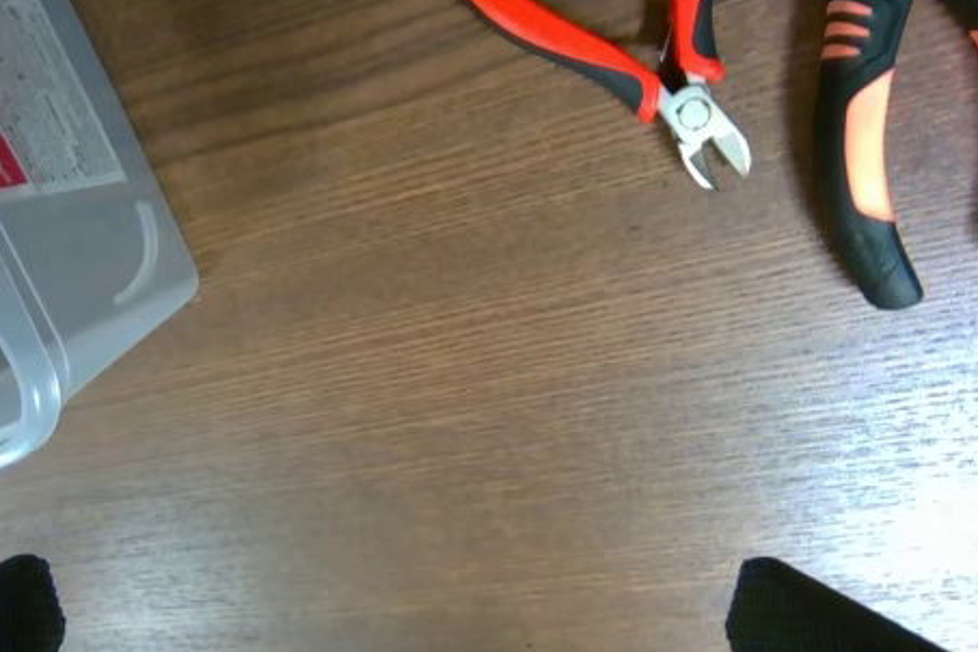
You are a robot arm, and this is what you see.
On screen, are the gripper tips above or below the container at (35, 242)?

Below.

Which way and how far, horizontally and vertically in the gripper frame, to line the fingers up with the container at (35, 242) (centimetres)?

8.1 centimetres left, 2.5 centimetres up.

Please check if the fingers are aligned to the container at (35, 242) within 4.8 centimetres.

No.

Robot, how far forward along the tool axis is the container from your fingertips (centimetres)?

Around 8.0 centimetres.

